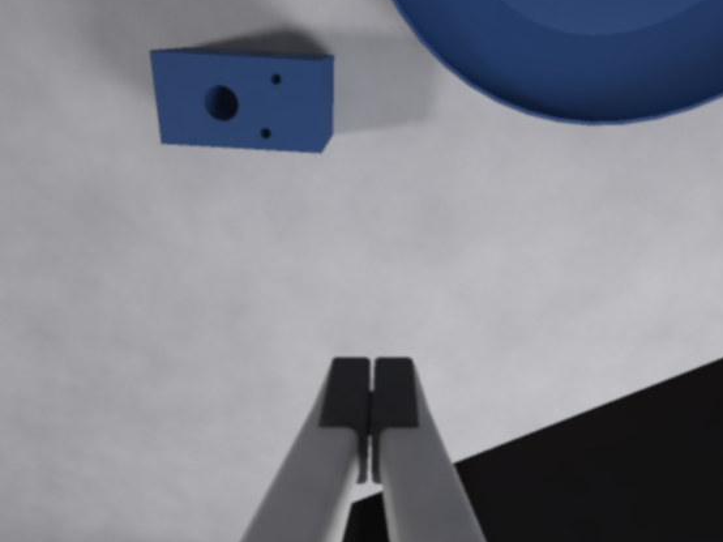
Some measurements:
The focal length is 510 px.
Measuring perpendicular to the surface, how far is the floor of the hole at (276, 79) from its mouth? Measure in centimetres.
0.6

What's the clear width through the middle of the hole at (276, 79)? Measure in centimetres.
0.5

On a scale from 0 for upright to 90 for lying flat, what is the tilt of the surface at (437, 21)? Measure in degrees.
60

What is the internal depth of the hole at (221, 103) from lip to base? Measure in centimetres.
2.7

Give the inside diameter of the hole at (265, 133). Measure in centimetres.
0.5

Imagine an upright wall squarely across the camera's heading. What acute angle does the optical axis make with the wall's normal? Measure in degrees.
64

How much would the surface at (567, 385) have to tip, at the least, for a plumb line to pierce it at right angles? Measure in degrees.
0

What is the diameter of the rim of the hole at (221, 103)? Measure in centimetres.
1.6

